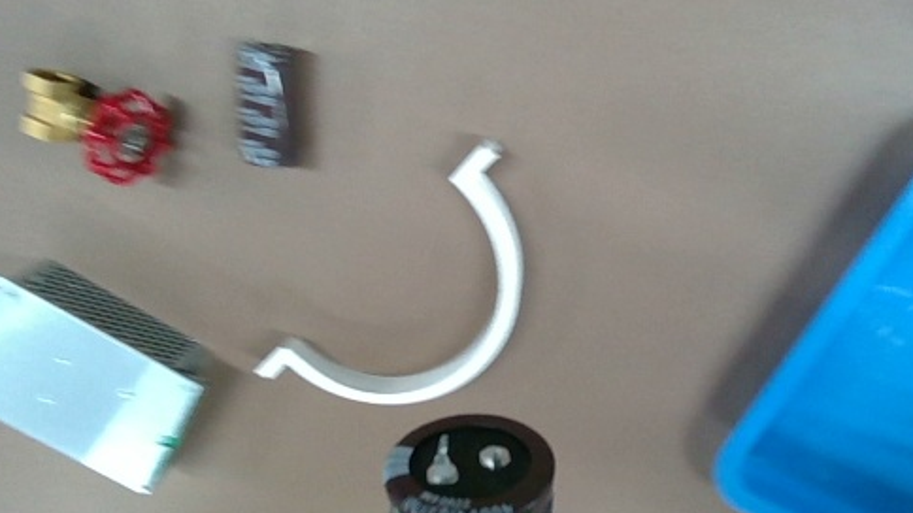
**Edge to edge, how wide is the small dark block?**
Somewhere near 3.8 centimetres.

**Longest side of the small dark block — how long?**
I'd guess 6.2 centimetres.

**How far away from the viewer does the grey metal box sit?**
I'd say 43.6 centimetres.

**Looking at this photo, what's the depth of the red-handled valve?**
Roughly 37.0 centimetres from the viewpoint.

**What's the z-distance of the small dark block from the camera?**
The small dark block sits about 37.8 centimetres away.

